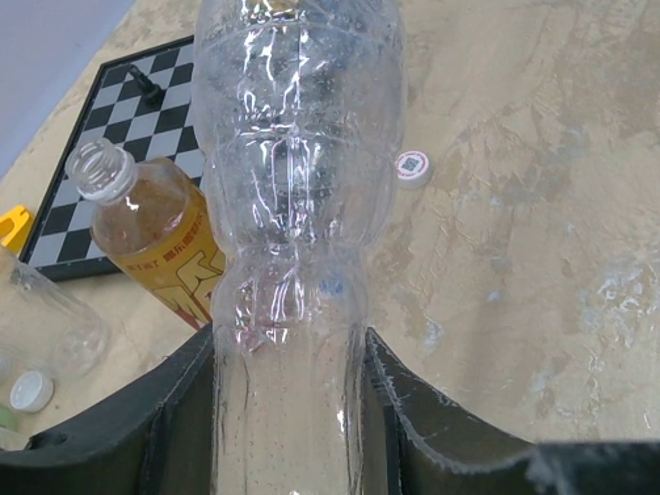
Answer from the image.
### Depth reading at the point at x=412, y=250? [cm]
37.4 centimeters

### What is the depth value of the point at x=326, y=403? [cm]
10.2 centimeters

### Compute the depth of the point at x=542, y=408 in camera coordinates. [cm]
29.1 centimeters

